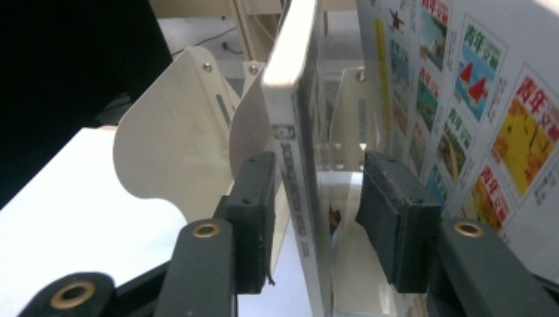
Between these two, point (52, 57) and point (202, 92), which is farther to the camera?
point (52, 57)

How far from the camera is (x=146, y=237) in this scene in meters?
0.38

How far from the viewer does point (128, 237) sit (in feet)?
1.25

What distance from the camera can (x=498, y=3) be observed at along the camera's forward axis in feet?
0.29

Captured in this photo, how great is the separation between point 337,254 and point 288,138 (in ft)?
0.90

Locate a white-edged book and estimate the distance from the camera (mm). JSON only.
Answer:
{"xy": [291, 89], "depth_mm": 60}

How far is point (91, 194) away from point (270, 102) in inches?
18.11

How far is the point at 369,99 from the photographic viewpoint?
269 millimetres

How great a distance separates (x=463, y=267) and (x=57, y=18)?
161.1 centimetres

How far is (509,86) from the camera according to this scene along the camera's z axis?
9.2 centimetres

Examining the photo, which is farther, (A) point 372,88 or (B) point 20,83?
(B) point 20,83

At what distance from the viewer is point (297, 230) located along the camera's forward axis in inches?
3.64

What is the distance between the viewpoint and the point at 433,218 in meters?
0.07

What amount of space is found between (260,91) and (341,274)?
0.611 feet

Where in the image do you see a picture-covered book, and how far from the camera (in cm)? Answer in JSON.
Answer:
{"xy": [479, 111], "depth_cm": 11.1}

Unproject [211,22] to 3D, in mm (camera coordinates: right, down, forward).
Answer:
(-486, -973, 2313)

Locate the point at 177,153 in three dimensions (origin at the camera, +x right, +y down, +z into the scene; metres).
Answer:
(-0.094, -0.005, 0.300)

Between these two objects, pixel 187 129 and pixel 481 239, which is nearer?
pixel 481 239

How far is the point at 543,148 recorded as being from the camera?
0.08 metres
